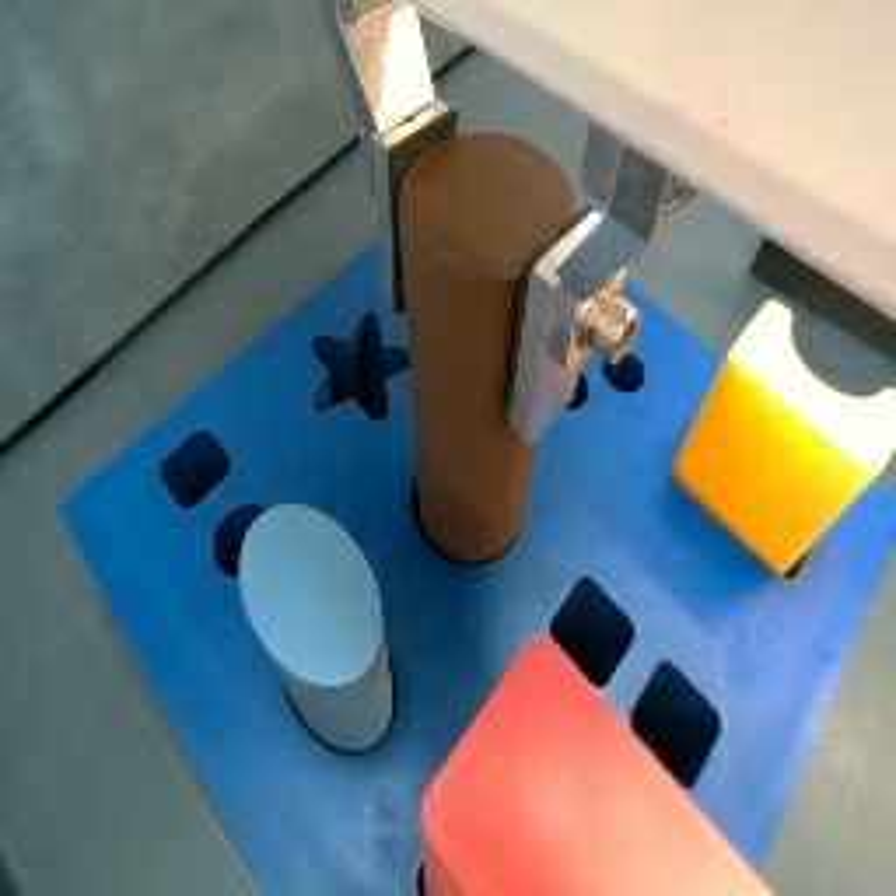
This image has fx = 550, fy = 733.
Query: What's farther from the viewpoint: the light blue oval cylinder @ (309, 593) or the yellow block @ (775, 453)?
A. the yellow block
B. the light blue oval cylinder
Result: A. the yellow block
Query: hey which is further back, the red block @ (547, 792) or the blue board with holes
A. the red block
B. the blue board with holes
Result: B. the blue board with holes
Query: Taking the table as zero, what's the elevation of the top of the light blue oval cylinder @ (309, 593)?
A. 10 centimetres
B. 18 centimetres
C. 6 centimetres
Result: A. 10 centimetres
